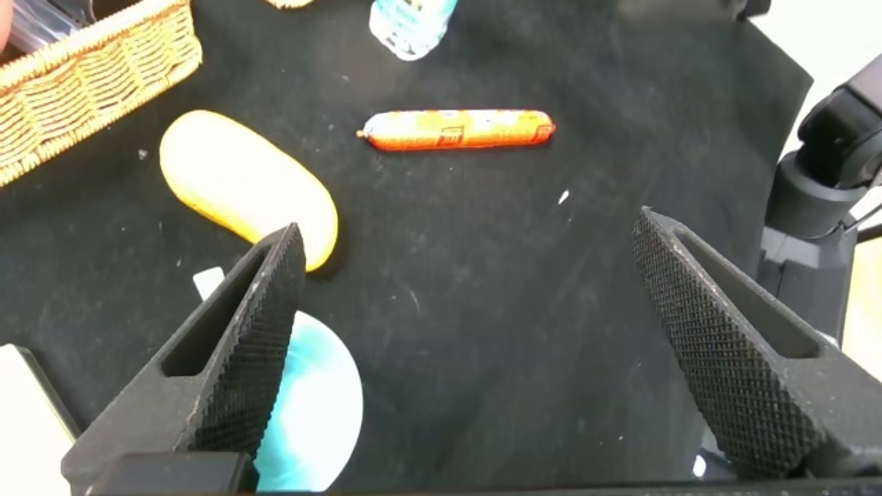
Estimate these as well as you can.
I'm wondering whether the yellow food at pixel (237, 179) is less wide than 2.8cm. Return a boolean. Answer: False
Actual length of the yellow food at pixel (237, 179), please. [centimetres] Digits only. Answer: 11.2
